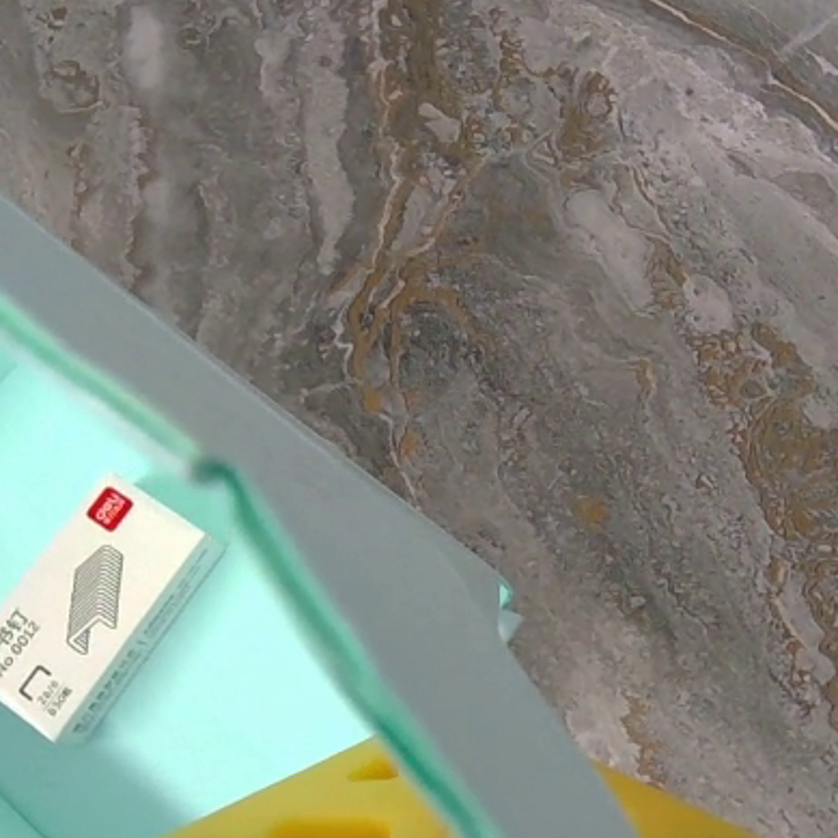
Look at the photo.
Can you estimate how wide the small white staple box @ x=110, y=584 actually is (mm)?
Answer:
32 mm
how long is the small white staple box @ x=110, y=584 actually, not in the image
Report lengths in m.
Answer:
0.054 m
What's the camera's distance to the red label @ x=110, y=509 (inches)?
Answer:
7.6 in
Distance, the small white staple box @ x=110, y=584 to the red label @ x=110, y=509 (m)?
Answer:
0.018 m
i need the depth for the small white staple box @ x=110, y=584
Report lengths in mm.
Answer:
188 mm
